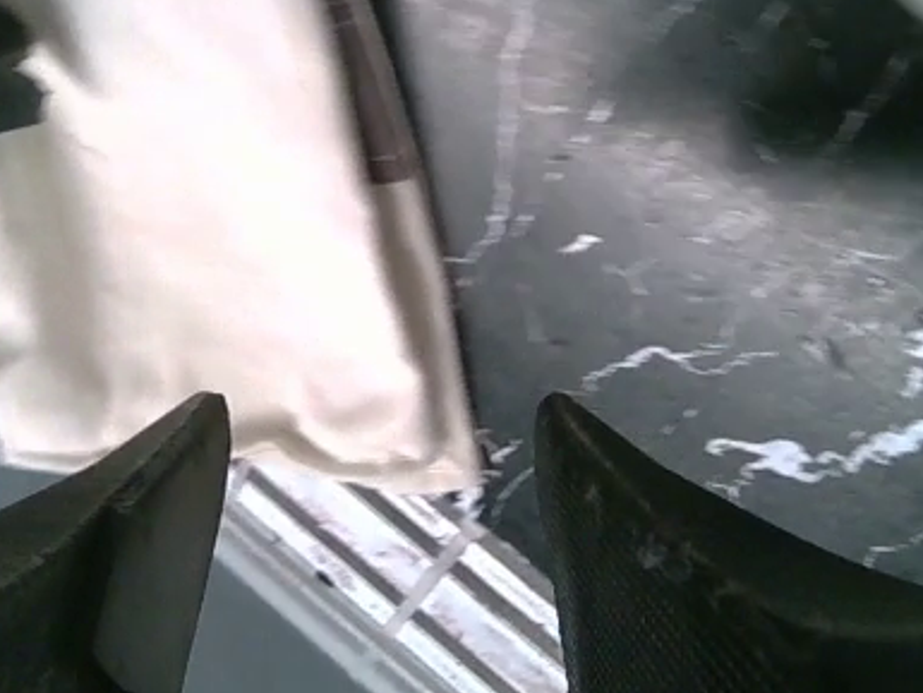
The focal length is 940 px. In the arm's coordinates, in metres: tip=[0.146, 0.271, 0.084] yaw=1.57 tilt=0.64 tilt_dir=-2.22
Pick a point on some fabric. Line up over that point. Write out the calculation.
Fabric: at (185, 236)
Spot straight below the gripper: (556, 241)
Error right in the picture ≈ -0.089 m
Error up in the picture ≈ -0.012 m
Picture right, in the arm's axes = (cos(yaw), sin(yaw)) = (cos(1.57), sin(1.57)) = (0.001, 1.000)
Picture up, in the arm's axes = (-sin(yaw), cos(yaw)) = (-1.000, 0.001)
Move = error right × picture right + error up × picture up = -0.089 × (0.001, 1.000) + (-0.012) × (-1.000, 0.001) = (0.012, -0.089) m
Target = tip + move = (0.146, 0.271) + (0.012, -0.089) = (0.158, 0.182) m
Distance to move = √(0.012² + (-0.089)²) = 0.090 m
Lined up already (within 0.02 m)? 0.090 ≥ 0.02, so no
